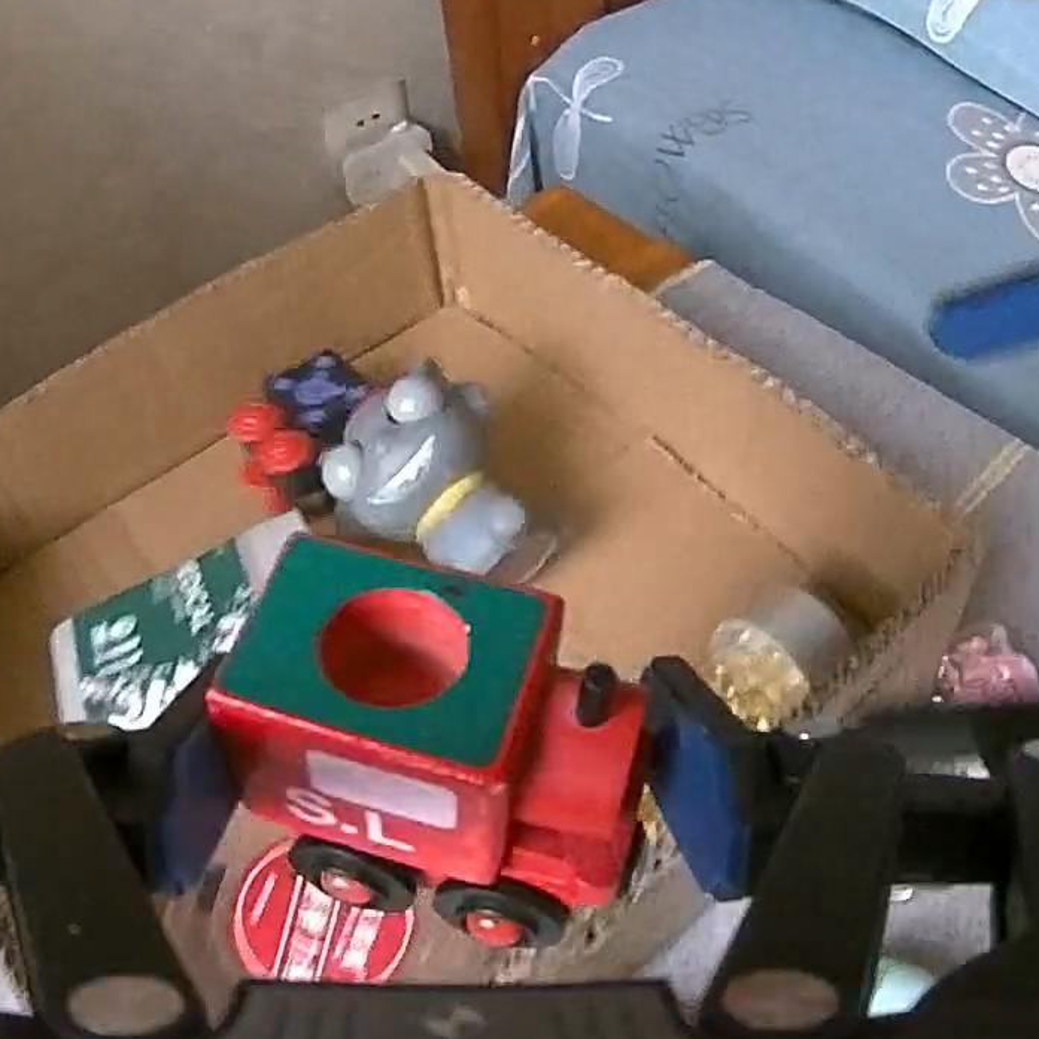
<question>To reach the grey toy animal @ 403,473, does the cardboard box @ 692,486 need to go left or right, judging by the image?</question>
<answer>left</answer>
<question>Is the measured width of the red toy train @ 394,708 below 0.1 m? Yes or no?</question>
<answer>Yes</answer>
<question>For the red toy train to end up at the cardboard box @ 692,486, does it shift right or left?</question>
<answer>right</answer>
